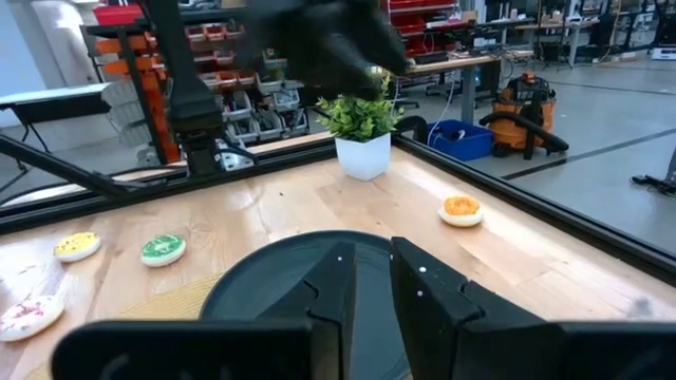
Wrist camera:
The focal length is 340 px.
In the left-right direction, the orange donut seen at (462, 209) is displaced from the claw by 13.8 cm right.
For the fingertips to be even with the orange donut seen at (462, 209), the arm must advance 28.6 cm.
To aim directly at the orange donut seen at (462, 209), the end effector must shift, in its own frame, down.
